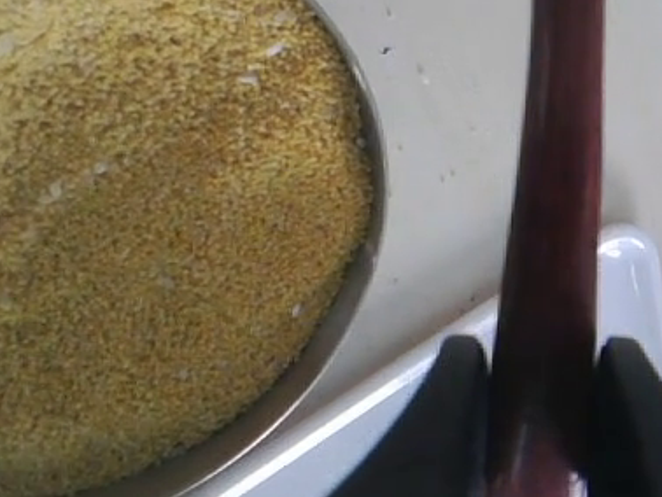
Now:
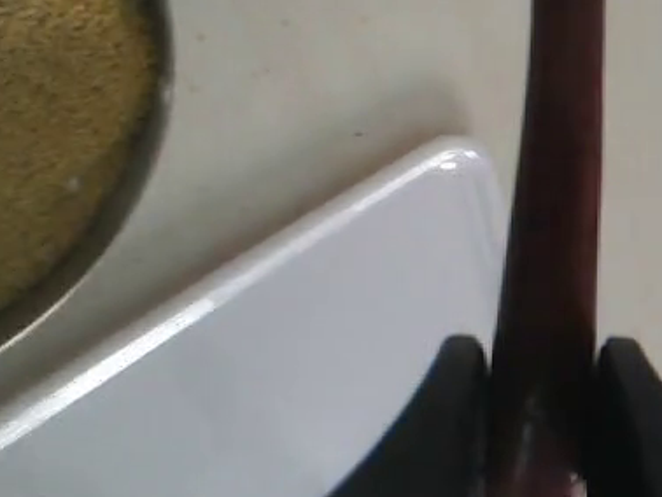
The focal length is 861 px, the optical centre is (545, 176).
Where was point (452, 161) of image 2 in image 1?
[618, 249]
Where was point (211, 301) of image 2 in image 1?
[394, 384]
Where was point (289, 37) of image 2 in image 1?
[476, 142]
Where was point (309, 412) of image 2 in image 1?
hidden
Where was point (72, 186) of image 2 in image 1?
[295, 312]
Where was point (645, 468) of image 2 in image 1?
on the gripper
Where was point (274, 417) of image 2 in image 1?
hidden
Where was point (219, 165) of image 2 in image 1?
[408, 260]
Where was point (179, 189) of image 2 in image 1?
[373, 284]
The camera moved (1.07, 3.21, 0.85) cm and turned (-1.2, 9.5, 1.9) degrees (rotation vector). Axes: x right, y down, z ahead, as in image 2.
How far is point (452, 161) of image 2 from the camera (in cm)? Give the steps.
Same point in image 1: (618, 249)
Lens distortion: small
With the camera's turn undone = (618, 249) rotated by (1.2, -9.5, -1.9) degrees = (477, 231)
Parallax in y = 231 - 161 = 70 px
Pixels from centre = 231 - 176 = 55 px
Depth = (focal length * move down - pixels from centre * move ahead) / parallax = (861 * 3.21 - 55 * 0.85) / 70 = (2763.81 - 46.75) / 70 = 2717.06 / 70 = 38.8 cm
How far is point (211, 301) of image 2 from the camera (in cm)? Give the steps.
Same point in image 1: (394, 384)
Lens distortion: small
With the camera's turn undone = (394, 384) rotated by (1.2, -9.5, -1.9) degrees = (249, 381)
Parallax in y = 381 - 301 = 80 px
Pixels from centre = 381 - 176 = 205 px
Depth = (focal length * move down - pixels from centre * move ahead) / parallax = (861 * 3.21 - 205 * 0.85) / 80 = (2763.81 - 174.25) / 80 = 2589.56 / 80 = 32.4 cm
